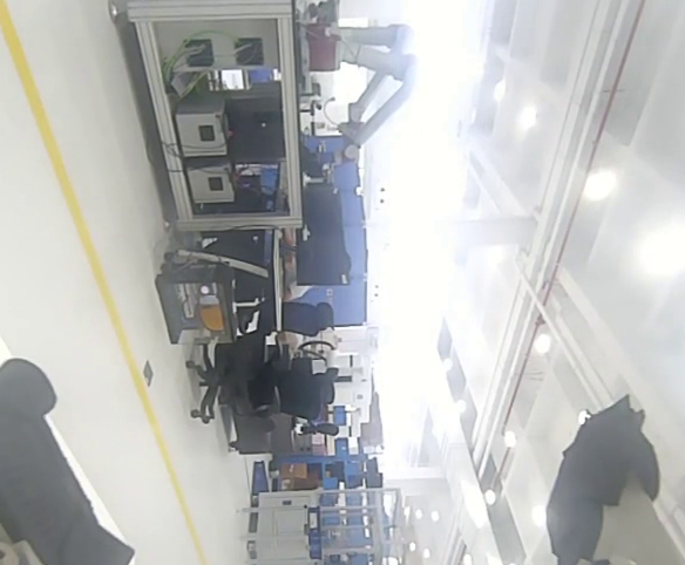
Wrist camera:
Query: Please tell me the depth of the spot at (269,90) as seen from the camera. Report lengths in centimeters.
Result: 362.1 cm.
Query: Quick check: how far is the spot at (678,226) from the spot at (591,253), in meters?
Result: Around 1.126 m.
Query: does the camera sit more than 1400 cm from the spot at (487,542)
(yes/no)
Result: No
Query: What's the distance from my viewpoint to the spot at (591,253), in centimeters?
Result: It's about 640.4 cm away.
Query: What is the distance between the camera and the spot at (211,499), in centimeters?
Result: 389.2 cm, roughly.
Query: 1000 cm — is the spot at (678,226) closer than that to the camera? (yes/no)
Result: Yes
